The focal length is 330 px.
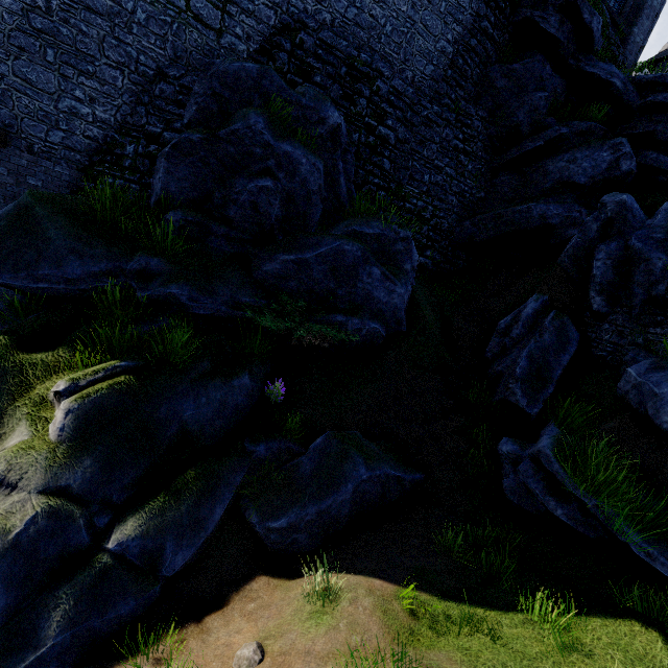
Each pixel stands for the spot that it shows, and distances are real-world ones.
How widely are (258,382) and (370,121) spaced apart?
10.4m

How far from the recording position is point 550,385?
8297 mm

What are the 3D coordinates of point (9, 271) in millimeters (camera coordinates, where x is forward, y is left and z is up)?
(6016, 5837, 1119)

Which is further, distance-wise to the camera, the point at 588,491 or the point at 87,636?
the point at 588,491

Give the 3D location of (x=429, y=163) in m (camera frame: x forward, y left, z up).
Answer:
(13.55, -3.88, 6.93)

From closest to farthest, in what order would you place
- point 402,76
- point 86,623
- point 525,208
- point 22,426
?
point 86,623 → point 22,426 → point 402,76 → point 525,208

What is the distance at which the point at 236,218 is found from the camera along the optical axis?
8.24 m

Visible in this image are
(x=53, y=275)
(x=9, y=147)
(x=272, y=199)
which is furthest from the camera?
(x=9, y=147)

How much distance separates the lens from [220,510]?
556cm

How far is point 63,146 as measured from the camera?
9531mm

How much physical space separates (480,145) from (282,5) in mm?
8913

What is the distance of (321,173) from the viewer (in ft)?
29.1

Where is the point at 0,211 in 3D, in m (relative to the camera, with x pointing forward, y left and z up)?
(6.84, 6.83, 2.51)

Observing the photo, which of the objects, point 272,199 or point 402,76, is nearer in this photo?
point 272,199

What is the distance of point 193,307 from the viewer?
7039 mm

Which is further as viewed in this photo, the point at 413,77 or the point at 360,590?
the point at 413,77

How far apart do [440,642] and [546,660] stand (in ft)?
3.87

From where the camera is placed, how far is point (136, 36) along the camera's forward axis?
933 cm

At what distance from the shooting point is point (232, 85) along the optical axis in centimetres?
866

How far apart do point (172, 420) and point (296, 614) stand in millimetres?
3361

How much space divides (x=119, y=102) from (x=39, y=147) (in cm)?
254

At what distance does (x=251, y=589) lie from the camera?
5227mm

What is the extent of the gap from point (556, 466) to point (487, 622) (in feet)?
8.25
